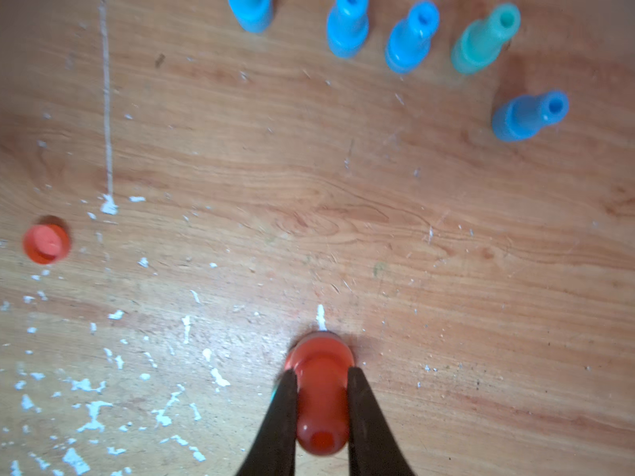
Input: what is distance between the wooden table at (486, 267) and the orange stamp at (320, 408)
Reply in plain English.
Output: My estimate is 0.179m.
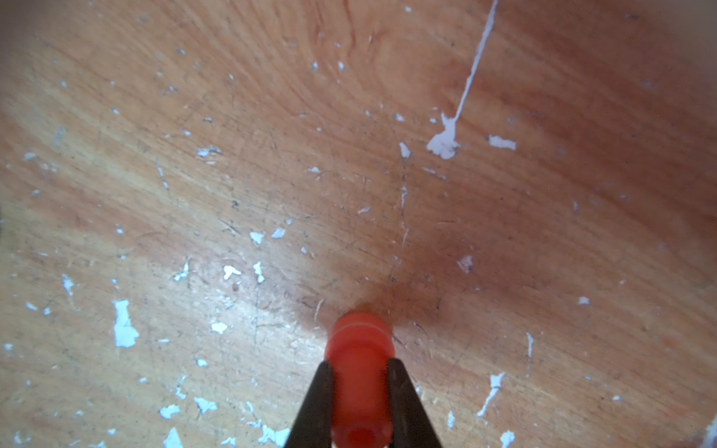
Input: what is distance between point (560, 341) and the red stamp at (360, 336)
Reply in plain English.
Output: My estimate is 0.083m.
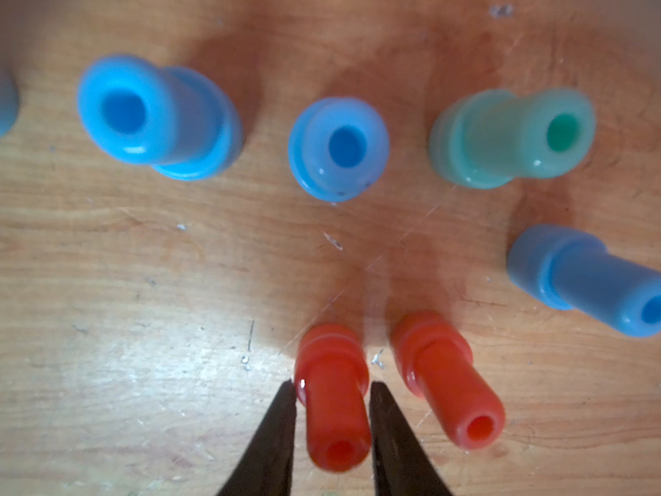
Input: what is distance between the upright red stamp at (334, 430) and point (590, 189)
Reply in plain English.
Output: My estimate is 0.120m.
